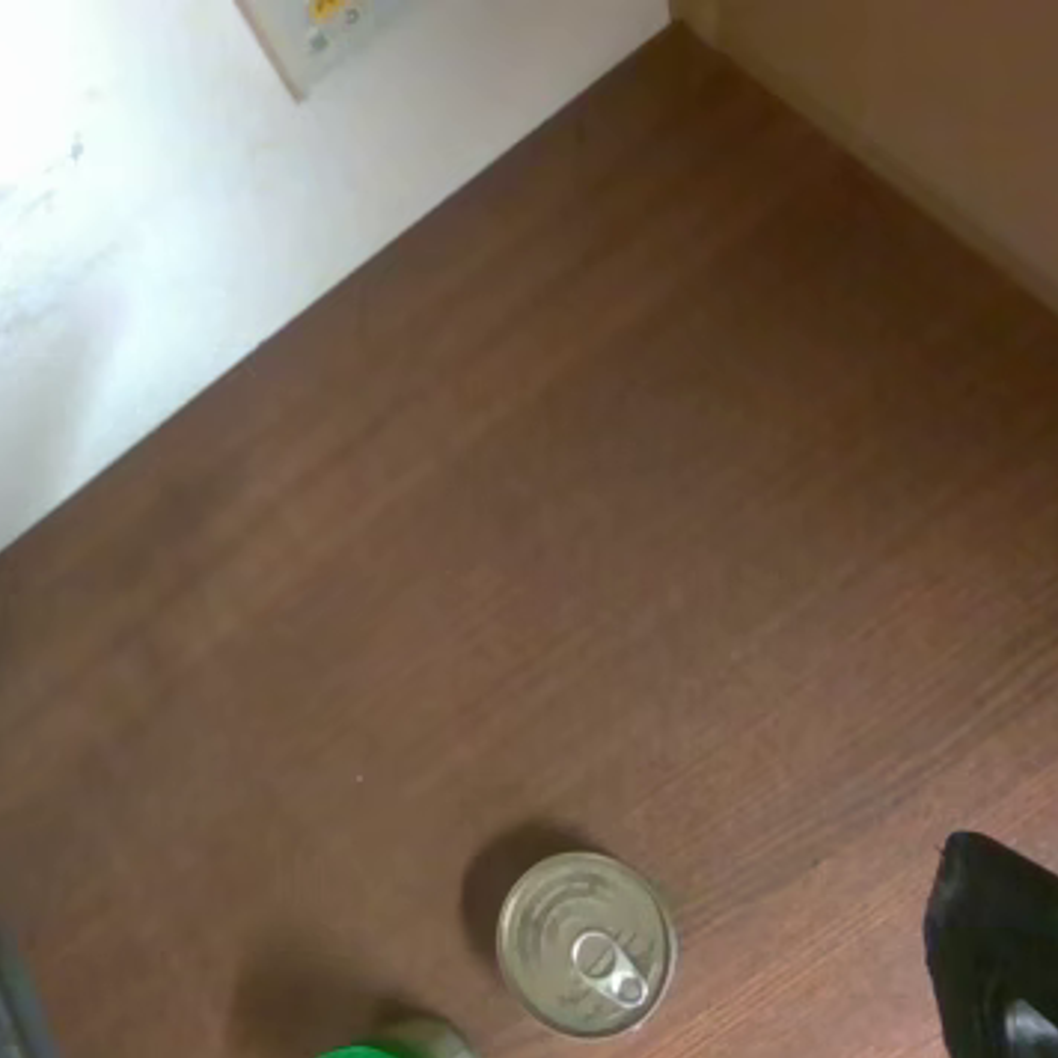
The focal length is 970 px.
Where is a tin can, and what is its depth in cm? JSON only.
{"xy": [586, 934], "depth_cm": 41.2}
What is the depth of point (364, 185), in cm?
55.4
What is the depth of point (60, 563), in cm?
59.5
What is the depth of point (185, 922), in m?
0.498
